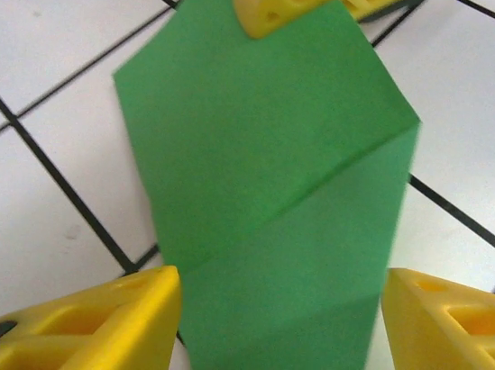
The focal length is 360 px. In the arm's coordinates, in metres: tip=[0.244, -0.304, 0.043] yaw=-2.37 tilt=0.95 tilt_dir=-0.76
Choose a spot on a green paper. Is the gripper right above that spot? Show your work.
Green paper: at (273, 142)
Spot straight below the gripper: (283, 293)
Offset right in the image ≈ -0.002 m
Offset up in the image ≈ 0.040 m
Image right, in the arm's axes = (cos(yaw), sin(yaw)) = (cos(-2.37), sin(-2.37)) = (-0.717, -0.697)
Image up, in the arm's axes = (-sin(yaw), cos(yaw)) = (0.697, -0.717)
Move = offset right × image right + offset up × image up = -0.002 × (-0.717, -0.697) + 0.040 × (0.697, -0.717) = (0.029, -0.027) m
Target = tip + move = (0.244, -0.304) + (0.029, -0.027) = (0.273, -0.331) m
Distance to move = √(0.029² + (-0.027)²) = 0.040 m
Lined up (within 0.02 m)? 0.040 ≥ 0.02, so no
